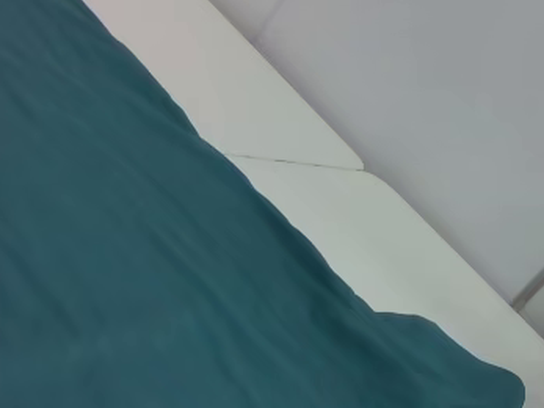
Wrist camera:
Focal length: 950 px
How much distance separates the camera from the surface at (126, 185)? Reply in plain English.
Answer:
Close to 53.9 cm.
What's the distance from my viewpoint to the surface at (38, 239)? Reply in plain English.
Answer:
Around 44.4 cm.
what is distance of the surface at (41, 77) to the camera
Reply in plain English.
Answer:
The camera is 58.3 cm from the surface at (41, 77).
